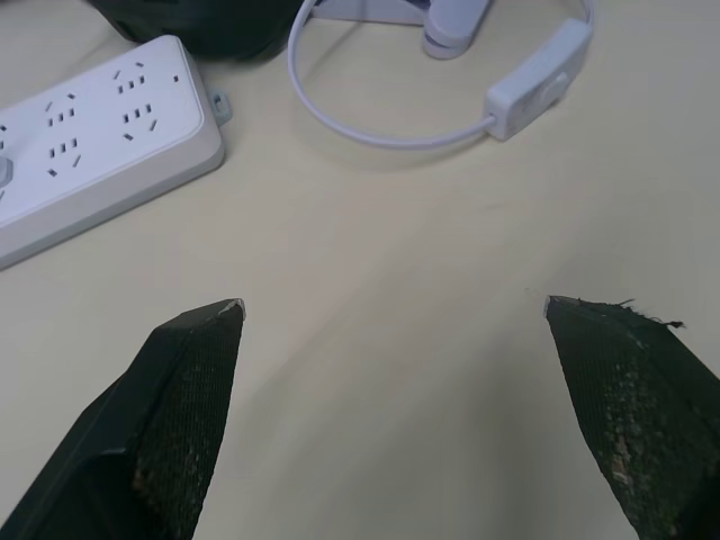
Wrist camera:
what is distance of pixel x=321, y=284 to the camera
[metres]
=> Approximately 0.184m.
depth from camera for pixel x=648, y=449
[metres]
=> That's 0.067m.
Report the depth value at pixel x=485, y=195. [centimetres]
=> Somewhere near 18.8cm.
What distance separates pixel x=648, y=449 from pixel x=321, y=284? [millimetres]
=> Close to 134mm.
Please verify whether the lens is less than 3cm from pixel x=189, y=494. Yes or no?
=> No
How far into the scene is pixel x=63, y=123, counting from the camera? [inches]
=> Looks like 9.1in.
